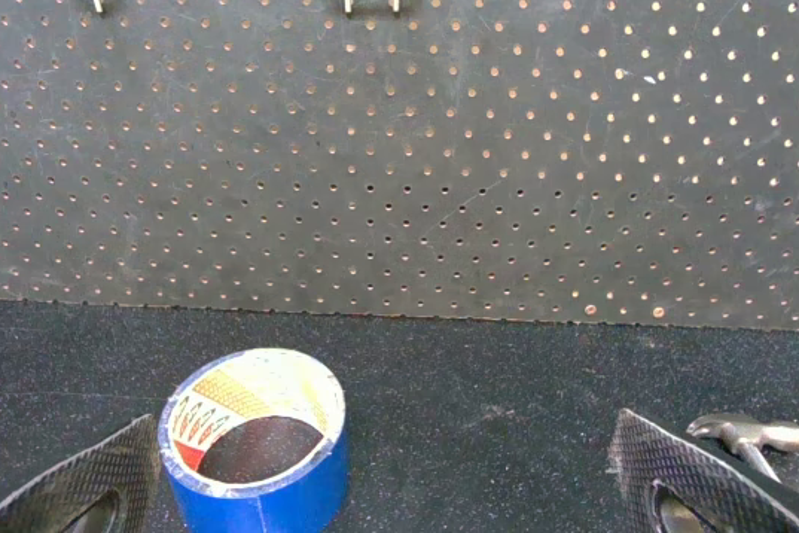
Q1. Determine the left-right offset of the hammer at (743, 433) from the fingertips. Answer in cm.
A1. right 19.6 centimeters

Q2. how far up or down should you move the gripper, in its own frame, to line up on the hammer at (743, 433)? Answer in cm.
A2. down 13.3 centimeters

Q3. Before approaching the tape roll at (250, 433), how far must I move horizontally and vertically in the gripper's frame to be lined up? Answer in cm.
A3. left 8.2 centimeters, down 14.6 centimeters

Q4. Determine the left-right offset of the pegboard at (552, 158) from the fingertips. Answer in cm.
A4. right 10.4 centimeters

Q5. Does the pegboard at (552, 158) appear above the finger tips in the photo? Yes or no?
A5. yes

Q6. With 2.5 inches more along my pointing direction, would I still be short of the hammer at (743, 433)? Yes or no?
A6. yes

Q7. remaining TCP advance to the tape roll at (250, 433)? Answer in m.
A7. approx. 0.130 meters

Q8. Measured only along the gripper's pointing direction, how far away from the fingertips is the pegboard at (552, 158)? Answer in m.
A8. approx. 0.244 meters

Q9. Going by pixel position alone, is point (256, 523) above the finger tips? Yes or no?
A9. no

